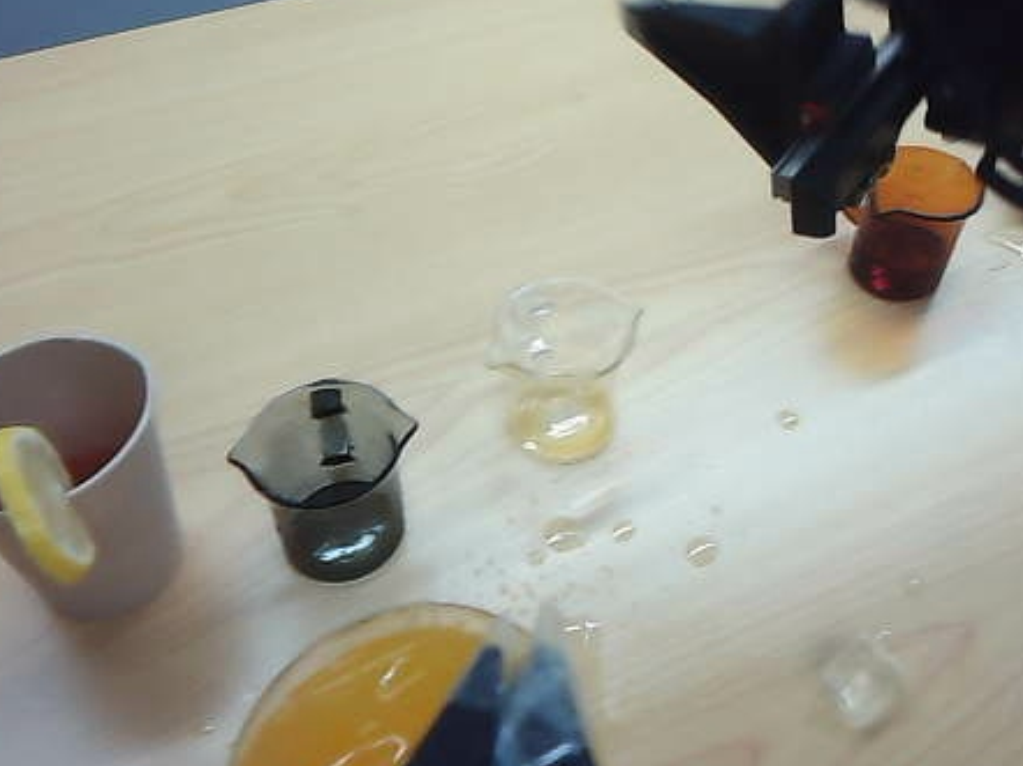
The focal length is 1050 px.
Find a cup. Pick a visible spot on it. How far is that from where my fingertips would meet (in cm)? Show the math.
Where the fingertips would meet: at (511, 692), depth ≈ 9.5 cm
Cup: at (82, 389), depth ≈ 39.6 cm
Forward = object depth - fingertip depth = 39.6 - 9.5 = 30.1 cm
Right of the fingertips ≈ -19.0 cm
Down from the fingertips ≈ 0.7 cm
Distance = sqrt(forward^2 + right^2 + down^2) = sqrt(30.1^2 + (-19.0)^2 + 0.7^2) = 35.6 cm
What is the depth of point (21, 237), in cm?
55.4
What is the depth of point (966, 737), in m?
0.393
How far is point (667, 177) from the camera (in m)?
0.619
